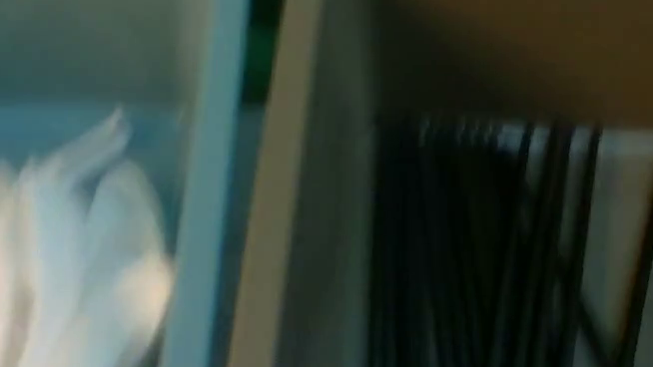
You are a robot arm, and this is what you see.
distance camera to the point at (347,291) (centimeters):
35.7
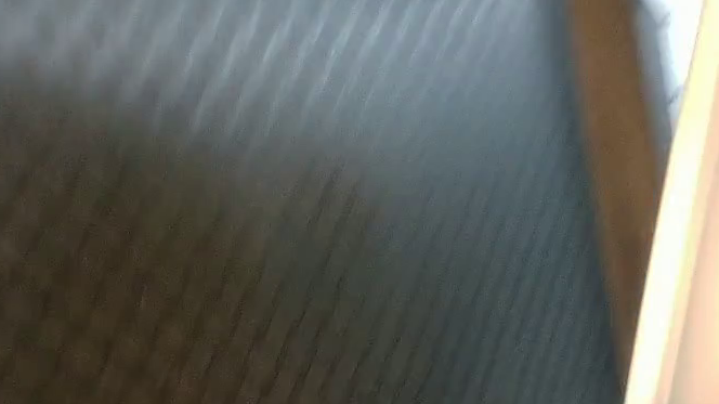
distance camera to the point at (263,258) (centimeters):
30.8
